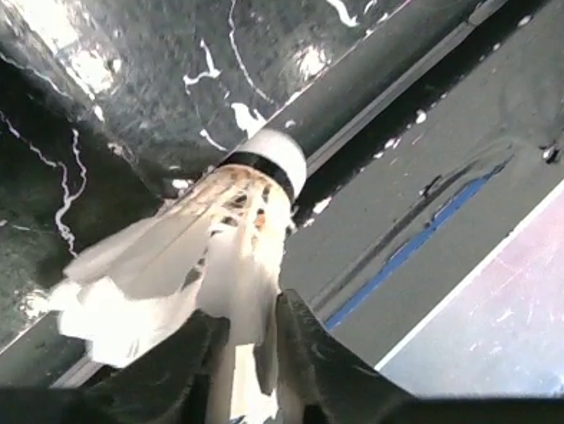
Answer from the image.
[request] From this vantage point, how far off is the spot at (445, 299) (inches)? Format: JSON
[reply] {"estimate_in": 11.5}
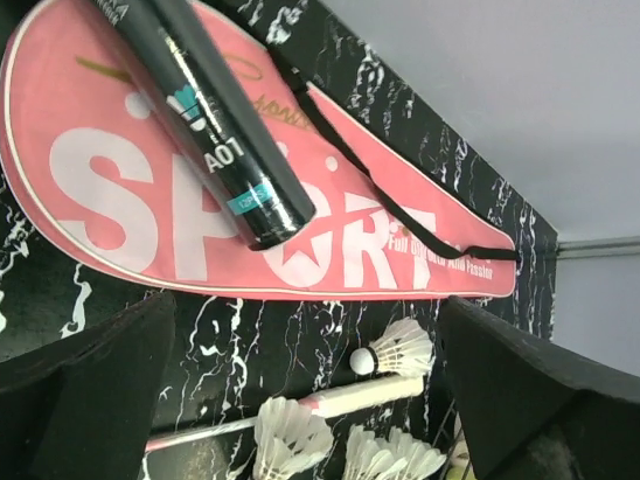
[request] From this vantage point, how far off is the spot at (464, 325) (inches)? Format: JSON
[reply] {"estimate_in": 4.9}
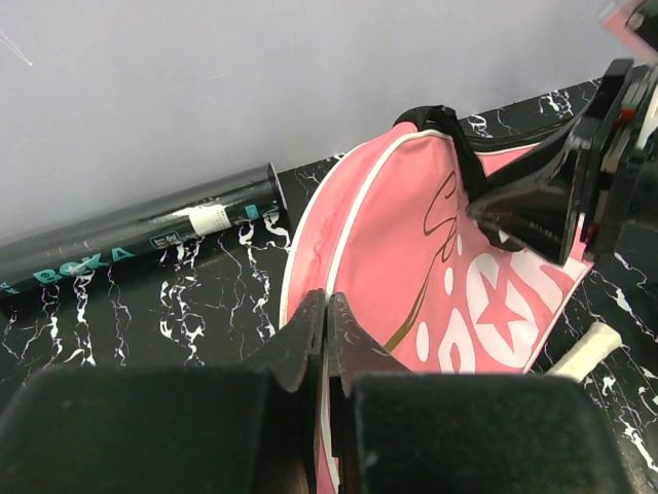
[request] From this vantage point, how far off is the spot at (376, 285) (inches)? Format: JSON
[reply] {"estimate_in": 6.9}
